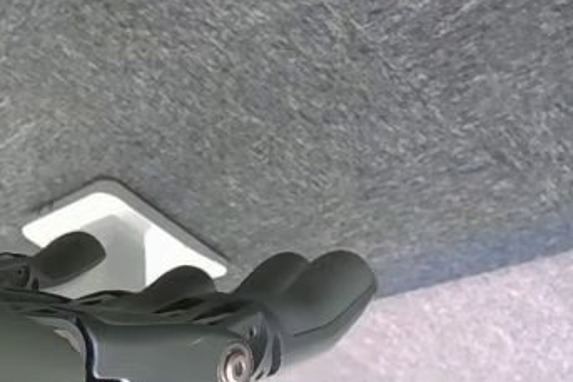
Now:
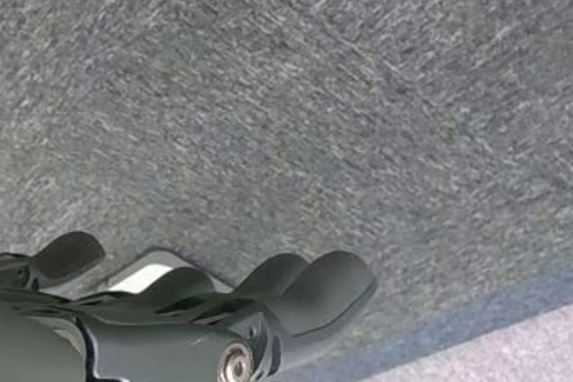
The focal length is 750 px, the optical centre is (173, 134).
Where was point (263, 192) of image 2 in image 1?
[215, 134]
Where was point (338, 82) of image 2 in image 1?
[303, 34]
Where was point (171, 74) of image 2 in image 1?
[138, 6]
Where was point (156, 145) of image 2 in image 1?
[115, 76]
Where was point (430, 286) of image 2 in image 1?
[364, 241]
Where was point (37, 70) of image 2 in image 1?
out of view
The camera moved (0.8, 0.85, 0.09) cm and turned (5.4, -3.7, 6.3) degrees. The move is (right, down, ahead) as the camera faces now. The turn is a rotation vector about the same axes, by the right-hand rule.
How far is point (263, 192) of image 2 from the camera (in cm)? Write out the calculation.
Match in image 1: (215, 134)
Lens distortion: small
With the camera's turn undone = (215, 134) rotated by (-5.4, 3.7, -6.3) degrees = (268, 198)
Parallax in y = 198 - 192 = 6 px, too small to triangulate
Estimated depth ~ 118.4 cm
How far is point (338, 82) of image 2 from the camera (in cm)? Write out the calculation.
Match in image 1: (303, 34)
Lens distortion: small
With the camera's turn undone = (303, 34) rotated by (-5.4, 3.7, -6.3) degrees = (344, 88)
Parallax in x = 344 - 338 = 6 px, too small to triangulate
Estimated depth ~ 100.2 cm
